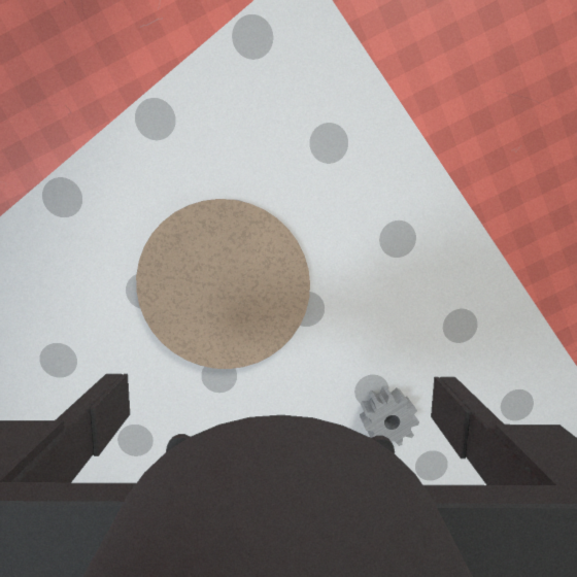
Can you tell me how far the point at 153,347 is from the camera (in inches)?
8.51

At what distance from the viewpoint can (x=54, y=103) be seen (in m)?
0.193

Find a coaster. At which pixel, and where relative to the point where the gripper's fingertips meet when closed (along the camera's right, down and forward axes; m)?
[223,283], offset (-0.031, -0.038, 0.069)

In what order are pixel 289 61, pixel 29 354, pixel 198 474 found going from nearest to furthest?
pixel 198 474
pixel 289 61
pixel 29 354

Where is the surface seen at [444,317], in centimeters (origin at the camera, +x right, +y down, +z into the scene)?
(8.4, 1.6, 22.1)

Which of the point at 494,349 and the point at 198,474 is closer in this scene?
the point at 198,474

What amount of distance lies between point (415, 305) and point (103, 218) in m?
0.166

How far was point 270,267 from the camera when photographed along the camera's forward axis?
0.207 m

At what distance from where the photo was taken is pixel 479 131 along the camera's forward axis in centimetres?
20.5

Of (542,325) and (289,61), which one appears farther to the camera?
(542,325)

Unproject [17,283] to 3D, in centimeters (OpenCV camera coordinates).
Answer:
(-13.7, -0.2, 20.7)

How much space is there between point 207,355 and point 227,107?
0.406 feet

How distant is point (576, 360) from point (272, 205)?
0.190 meters

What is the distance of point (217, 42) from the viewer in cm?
19.1

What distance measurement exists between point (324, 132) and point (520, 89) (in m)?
0.100

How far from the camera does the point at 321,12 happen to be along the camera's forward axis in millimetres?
190

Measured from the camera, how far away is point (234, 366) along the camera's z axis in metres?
0.216

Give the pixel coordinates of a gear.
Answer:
(384, 408)

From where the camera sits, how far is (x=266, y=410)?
22.6 cm
